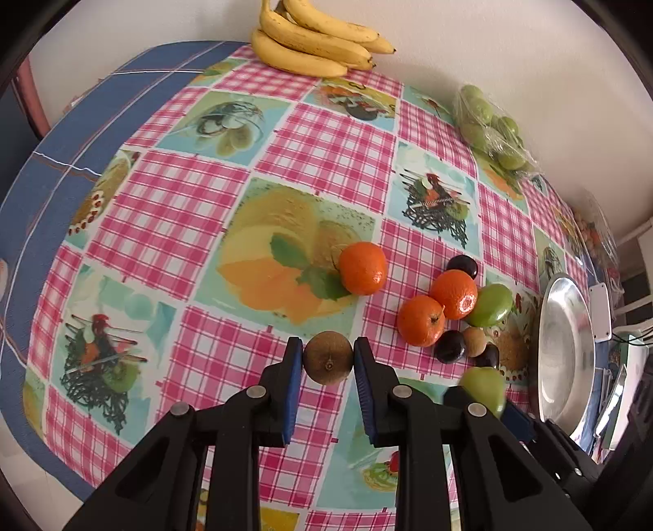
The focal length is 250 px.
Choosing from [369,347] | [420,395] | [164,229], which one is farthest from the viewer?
[164,229]

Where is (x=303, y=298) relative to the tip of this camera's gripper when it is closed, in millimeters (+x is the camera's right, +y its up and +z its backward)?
(-15, 22, -47)

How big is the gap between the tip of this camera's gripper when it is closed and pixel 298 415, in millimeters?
62

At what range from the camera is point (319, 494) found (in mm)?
132

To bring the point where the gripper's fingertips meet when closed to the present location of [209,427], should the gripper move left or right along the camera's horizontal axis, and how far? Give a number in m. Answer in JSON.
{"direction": "left", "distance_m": 0.037}

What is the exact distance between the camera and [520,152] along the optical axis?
26.7 cm

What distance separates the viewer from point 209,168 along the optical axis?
0.192m

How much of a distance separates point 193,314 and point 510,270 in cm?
32.3

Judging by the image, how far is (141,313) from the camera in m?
0.146

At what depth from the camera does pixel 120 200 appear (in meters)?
0.165

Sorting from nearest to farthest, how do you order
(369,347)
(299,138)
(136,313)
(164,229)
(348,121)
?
1. (369,347)
2. (136,313)
3. (164,229)
4. (299,138)
5. (348,121)

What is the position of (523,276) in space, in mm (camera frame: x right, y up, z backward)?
(249, 5, -243)

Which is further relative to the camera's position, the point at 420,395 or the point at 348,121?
the point at 348,121

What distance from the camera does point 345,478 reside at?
140 millimetres

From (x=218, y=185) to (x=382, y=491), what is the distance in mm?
286

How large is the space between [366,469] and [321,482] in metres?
0.035

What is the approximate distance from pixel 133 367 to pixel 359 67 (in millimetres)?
486

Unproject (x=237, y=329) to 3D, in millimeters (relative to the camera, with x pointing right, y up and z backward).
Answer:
(-60, -33, -160)

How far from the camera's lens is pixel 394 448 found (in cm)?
15.5

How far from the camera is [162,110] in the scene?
205mm

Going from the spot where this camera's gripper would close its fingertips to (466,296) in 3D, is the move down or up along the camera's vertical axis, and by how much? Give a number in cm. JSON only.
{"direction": "up", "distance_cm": 2.3}

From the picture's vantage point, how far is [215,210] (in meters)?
0.183

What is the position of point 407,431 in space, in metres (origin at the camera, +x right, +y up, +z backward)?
(0.024, -0.044, -0.061)

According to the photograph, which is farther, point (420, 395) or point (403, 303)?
point (403, 303)

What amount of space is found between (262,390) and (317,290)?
0.109 m

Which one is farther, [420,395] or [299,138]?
[299,138]
